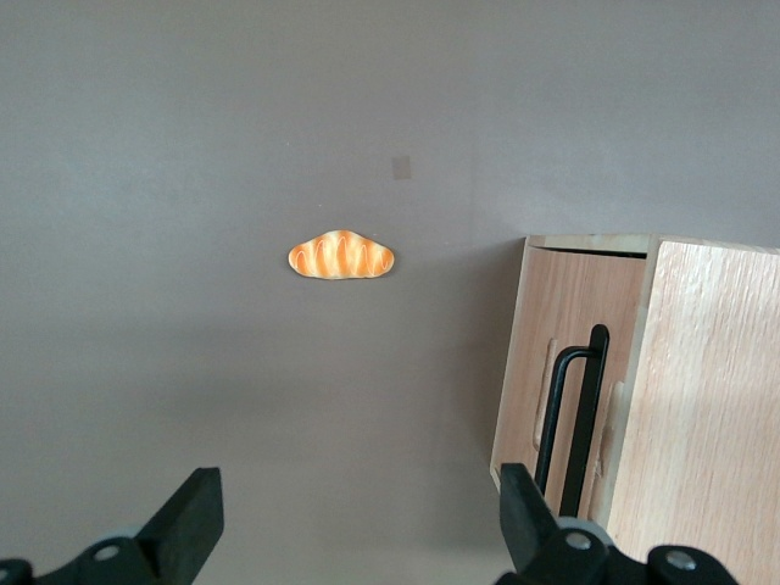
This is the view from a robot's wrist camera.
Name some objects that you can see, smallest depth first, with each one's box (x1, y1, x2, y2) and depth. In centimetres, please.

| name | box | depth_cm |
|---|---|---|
| wooden cabinet | [491, 235, 780, 583] | 32.8 |
| orange bread toy | [289, 230, 394, 279] | 60.0 |

